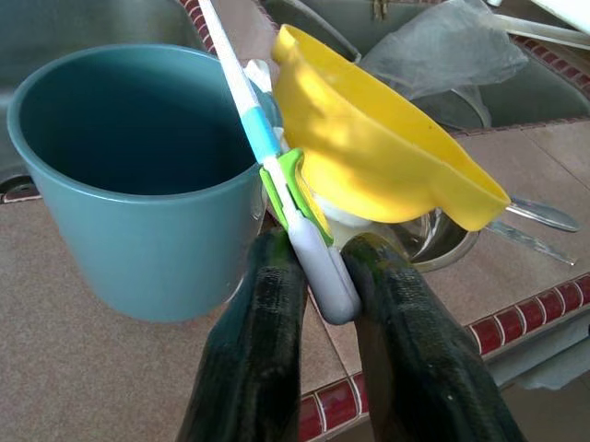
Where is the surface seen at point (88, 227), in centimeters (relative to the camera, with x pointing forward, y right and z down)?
(10.1, -5.7, 0.2)

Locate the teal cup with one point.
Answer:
(128,174)

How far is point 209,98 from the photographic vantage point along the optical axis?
0.493 feet

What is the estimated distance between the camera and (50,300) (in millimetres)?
169

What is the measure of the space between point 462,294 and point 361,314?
162 mm

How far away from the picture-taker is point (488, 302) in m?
0.22

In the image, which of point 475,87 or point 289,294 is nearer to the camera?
point 289,294

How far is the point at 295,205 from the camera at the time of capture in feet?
0.29

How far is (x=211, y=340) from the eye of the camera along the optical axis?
6.3cm

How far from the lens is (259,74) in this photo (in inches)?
5.35

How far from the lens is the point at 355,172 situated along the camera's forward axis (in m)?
0.17

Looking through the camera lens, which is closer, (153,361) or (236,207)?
(236,207)

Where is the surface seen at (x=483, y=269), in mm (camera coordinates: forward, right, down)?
(233, 118, 32)

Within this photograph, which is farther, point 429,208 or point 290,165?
point 429,208

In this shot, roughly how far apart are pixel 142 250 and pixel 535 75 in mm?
617

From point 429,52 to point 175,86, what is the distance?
504mm

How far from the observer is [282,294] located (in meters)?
0.07

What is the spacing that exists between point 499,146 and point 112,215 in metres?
0.33
